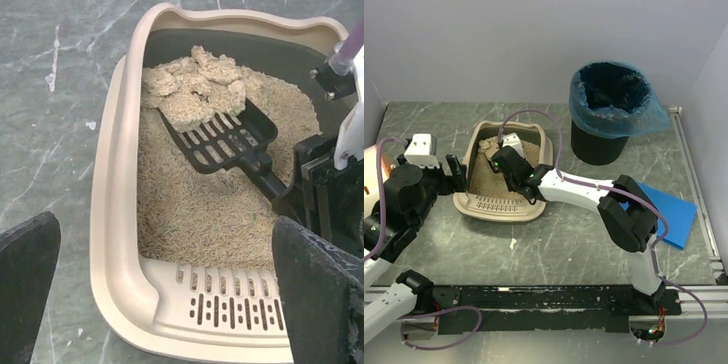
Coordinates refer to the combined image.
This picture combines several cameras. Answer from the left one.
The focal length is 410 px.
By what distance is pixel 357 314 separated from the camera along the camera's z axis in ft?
0.255

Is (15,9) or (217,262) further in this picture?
(15,9)

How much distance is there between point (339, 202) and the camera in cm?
27.1

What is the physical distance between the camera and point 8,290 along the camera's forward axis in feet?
0.346

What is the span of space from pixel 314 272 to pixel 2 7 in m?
0.553

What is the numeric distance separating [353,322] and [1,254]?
8.2 cm

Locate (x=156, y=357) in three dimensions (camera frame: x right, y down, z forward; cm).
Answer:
(-2.3, 16.1, 37.4)

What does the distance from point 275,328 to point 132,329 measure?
0.111 meters

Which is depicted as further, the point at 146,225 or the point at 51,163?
the point at 51,163

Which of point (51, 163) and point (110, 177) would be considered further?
point (51, 163)

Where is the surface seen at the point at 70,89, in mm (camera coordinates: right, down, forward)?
(-132, -110, 480)

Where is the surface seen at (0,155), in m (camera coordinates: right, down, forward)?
(-0.194, -0.028, 0.433)

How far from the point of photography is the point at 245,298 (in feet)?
1.098

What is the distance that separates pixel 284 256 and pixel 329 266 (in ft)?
0.123

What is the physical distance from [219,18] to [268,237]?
0.240 m

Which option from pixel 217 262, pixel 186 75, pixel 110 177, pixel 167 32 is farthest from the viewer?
pixel 186 75

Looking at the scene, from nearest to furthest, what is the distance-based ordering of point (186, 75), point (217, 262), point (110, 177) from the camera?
point (110, 177)
point (217, 262)
point (186, 75)

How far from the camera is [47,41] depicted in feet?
1.657

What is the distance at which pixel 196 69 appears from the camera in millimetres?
472

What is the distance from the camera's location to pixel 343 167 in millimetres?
263

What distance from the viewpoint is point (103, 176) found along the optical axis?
1.209 ft

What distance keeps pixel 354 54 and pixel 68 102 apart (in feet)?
1.100

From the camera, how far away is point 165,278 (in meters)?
0.333
